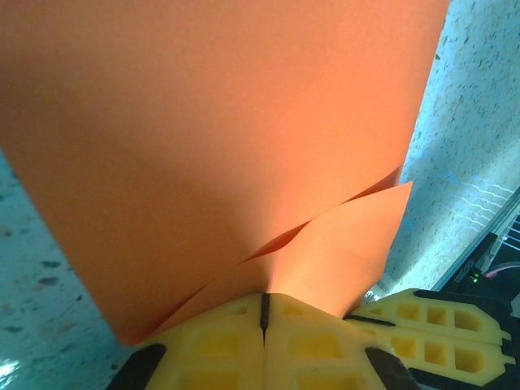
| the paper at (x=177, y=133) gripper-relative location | left: 1in; up: 2in; back: 1in |
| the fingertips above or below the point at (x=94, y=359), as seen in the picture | above |
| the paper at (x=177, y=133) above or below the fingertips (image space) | above |
